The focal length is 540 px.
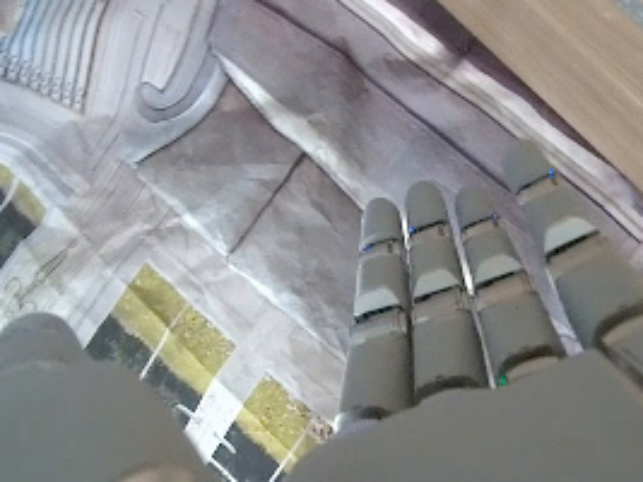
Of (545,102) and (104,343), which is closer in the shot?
(545,102)

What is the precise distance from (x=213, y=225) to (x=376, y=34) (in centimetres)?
28.2

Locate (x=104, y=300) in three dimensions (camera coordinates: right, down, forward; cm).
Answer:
(-24.8, 6.6, 66.6)

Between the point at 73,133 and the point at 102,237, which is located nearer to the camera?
the point at 102,237

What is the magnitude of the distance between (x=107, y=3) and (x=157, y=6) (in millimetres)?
62

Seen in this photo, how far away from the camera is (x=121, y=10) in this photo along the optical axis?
690mm

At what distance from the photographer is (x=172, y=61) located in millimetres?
706

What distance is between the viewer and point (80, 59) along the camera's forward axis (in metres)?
0.728

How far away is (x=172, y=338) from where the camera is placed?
63.3 centimetres

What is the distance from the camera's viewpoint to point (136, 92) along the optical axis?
738 millimetres

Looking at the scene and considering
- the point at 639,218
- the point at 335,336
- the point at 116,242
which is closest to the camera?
the point at 639,218

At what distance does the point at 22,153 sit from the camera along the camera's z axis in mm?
793

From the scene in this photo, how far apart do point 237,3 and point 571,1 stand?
0.431m

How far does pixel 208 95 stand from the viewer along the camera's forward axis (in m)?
0.719

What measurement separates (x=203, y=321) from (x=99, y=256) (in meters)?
0.160

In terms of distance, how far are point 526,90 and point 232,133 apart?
35.5 cm

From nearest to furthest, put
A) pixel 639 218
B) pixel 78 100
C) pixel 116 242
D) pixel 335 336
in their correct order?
pixel 639 218
pixel 335 336
pixel 116 242
pixel 78 100

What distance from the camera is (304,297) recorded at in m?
0.614

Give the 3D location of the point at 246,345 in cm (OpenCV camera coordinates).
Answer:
(-7.9, 10.9, 61.0)

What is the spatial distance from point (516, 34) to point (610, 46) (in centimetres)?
14.0

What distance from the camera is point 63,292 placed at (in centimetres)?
68.8

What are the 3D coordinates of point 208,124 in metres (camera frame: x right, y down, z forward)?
(-0.138, -0.135, 0.715)

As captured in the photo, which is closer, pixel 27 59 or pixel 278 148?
pixel 278 148
